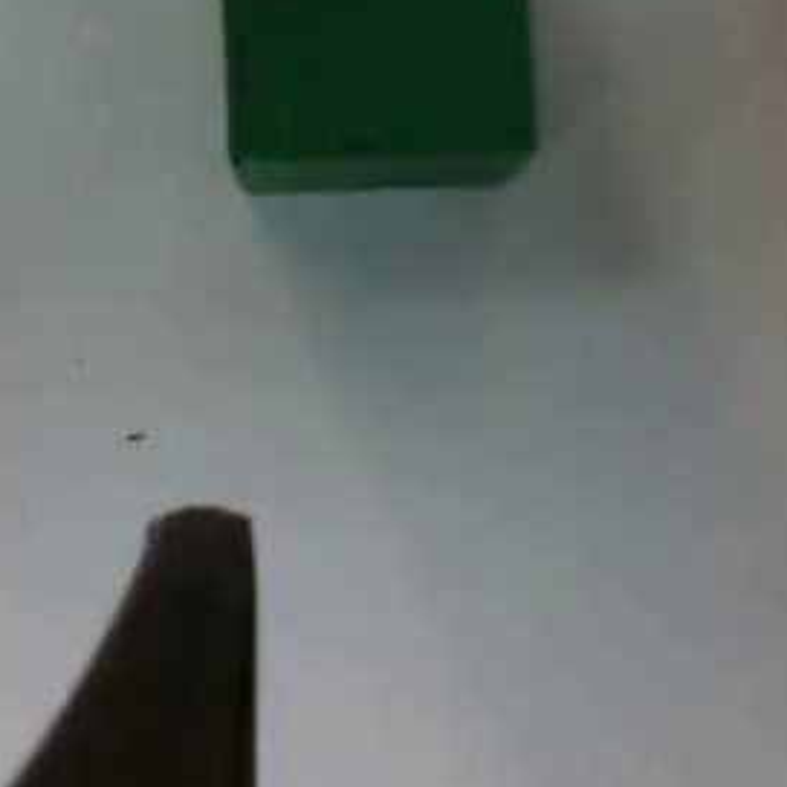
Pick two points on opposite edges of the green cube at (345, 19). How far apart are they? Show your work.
Physical size ≈ 4.8 cm
Endpoints: (225, 25), (531, 12)
Size in pixels = √((531 - 225)² + (25 - 12)²) = 306 px
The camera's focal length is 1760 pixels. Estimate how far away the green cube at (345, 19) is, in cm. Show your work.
Depth = focal length · physical size / size in pixels = 1760 · 4.8 / 306 = 27.6 cm
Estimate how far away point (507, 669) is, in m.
0.31
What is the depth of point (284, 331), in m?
0.32
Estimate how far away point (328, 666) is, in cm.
30.7
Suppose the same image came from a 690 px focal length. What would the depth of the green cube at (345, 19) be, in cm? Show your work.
Depth = focal length · physical size / size in pixels = 690 · 4.8 / 306 = 10.8 cm
